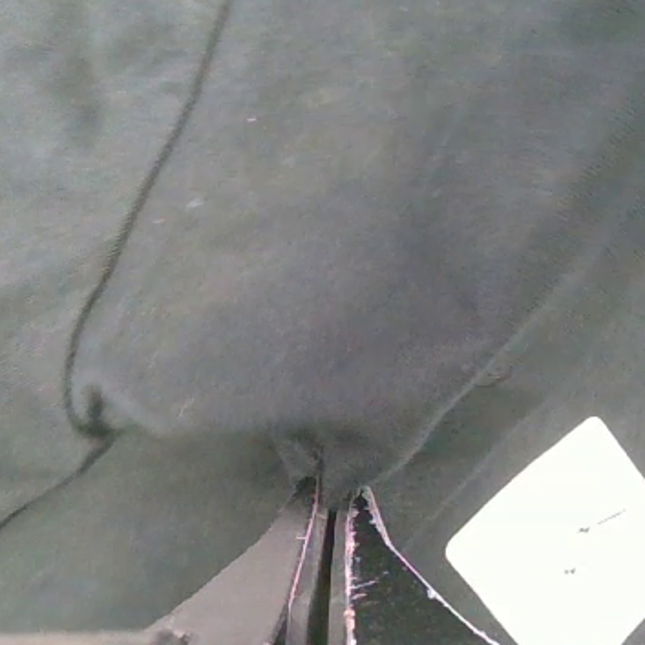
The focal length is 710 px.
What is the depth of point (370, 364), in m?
0.16
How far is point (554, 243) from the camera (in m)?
0.17
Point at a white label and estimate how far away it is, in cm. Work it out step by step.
Pixel: (576, 550)
Edge pixels: (515, 479), (637, 627)
Size in pixels = √((637 − 515)² + (627 − 479)²) = 192 px
Physical size ≈ 4.9 cm
Distance = focal length × physical size / size in pixels = 710 × 4.9 / 192 = 18.1 cm
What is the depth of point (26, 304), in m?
0.15
